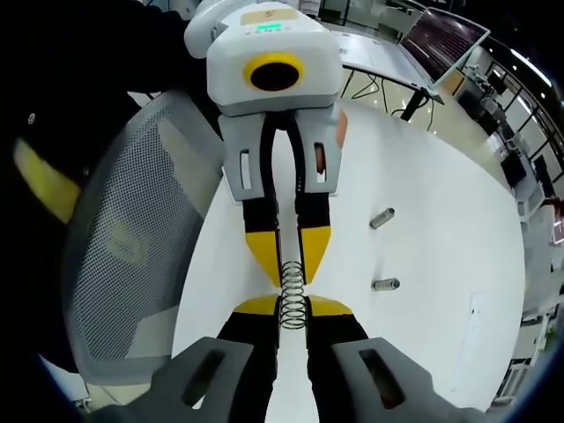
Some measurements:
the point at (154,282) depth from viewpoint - 21 centimeters
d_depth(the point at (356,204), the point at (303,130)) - 18 centimeters
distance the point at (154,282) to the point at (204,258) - 9 centimeters
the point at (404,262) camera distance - 26 centimeters
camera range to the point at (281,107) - 10 centimeters
